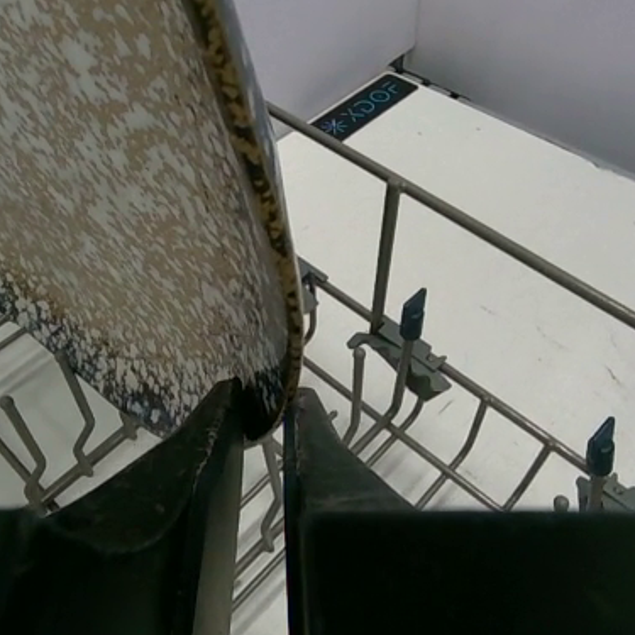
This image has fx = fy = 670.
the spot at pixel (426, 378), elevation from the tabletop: 72 mm
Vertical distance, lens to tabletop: 305 mm
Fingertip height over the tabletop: 178 mm
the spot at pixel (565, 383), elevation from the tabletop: 0 mm
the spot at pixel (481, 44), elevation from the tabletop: 23 mm
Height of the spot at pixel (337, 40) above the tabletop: 43 mm
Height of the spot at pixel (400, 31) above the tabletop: 19 mm
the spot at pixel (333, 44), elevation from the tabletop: 42 mm
